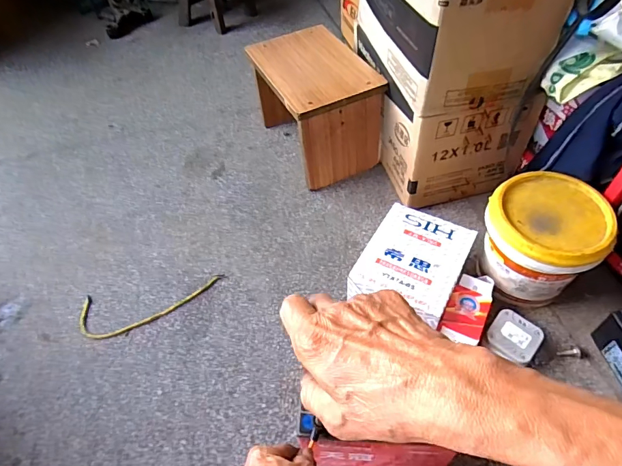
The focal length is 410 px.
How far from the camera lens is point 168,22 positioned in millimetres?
1491

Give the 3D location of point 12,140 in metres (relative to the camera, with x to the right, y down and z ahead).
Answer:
(-0.826, -0.256, 1.139)

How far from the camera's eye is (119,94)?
1.235 metres

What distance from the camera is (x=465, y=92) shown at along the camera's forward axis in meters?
0.651

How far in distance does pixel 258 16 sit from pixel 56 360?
4.186 feet

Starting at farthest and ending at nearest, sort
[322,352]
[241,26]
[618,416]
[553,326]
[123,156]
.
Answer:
[241,26]
[123,156]
[553,326]
[322,352]
[618,416]

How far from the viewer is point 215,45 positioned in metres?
1.361

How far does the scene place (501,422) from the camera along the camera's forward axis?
0.181 metres

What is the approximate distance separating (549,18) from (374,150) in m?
0.409

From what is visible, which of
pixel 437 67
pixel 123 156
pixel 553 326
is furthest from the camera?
pixel 123 156

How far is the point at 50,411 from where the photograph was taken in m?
0.658

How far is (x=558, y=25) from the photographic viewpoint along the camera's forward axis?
0.596 metres

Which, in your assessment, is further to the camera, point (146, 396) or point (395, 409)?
point (146, 396)

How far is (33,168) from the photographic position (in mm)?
1049

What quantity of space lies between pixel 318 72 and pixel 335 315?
0.689 metres

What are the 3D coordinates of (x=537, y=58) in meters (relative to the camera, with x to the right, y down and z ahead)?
(0.344, -0.264, 0.624)

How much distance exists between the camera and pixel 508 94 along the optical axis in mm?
677

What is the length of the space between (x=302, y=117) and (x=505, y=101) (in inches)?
13.88

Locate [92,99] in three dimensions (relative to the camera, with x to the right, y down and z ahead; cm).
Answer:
(-65.4, -40.1, 123.1)

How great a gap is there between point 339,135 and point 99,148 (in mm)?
660

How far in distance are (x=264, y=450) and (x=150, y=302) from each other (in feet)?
1.531

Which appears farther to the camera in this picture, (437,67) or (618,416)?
(437,67)
